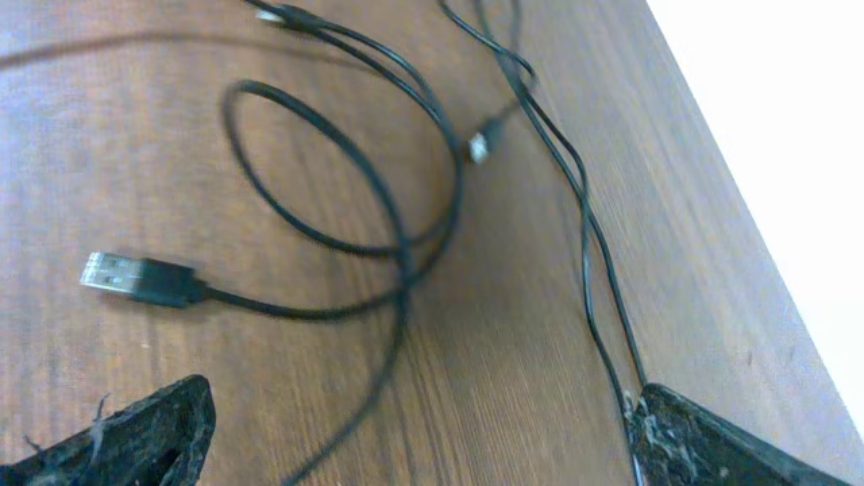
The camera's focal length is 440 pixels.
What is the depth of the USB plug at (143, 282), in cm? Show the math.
True size ≈ 1.4 cm
Endpoints: (140, 301), (148, 259)
Apparent size = √((148 − 140)² + (301 − 259)²) = 43 px
Depth = focal length × true size ÷ apparent size = 440 × 1.4 ÷ 43 = 14.3 cm
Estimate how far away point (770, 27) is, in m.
0.389
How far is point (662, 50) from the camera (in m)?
0.447
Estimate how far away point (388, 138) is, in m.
0.226
